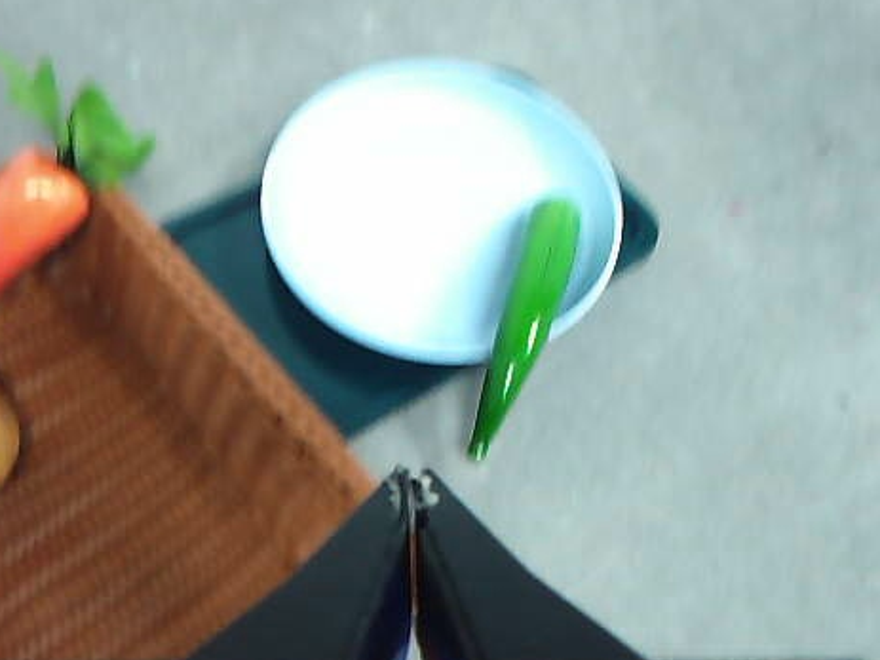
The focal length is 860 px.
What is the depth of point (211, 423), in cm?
40.7
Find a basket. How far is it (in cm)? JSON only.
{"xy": [181, 476], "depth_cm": 40.4}
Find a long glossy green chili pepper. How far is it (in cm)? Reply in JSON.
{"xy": [554, 229], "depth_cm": 46.5}
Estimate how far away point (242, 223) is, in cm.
48.6
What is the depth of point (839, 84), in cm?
58.6
